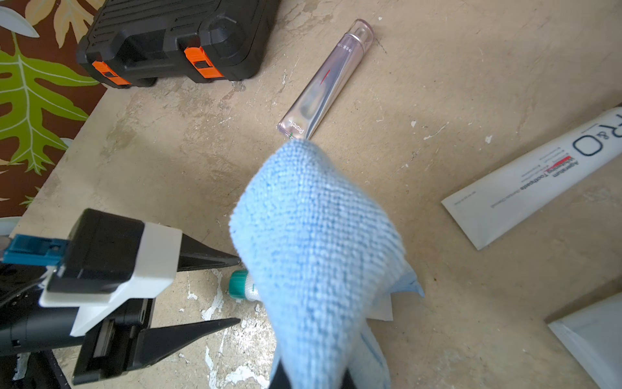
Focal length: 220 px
| camera depth of the spot at pixel (85,249) | 9.7 centimeters |
| the spot at pixel (521,99) distance from the spot at pixel (462,243) | 15.2 centimeters |
| distance from the spot at pixel (195,70) to the spot at pixel (410,330) | 42.2 centimeters |
| measured depth of the spot at pixel (530,123) | 21.1 centimeters |
| the spot at pixel (409,202) or the spot at pixel (410,330) farther away | the spot at pixel (409,202) |
| the spot at pixel (462,243)/the spot at pixel (195,70) farther from lens | the spot at pixel (195,70) |
| the spot at pixel (521,99) camera range | 22.0 centimeters |
| range the spot at pixel (85,249) to the spot at pixel (409,202) | 24.0 centimeters |
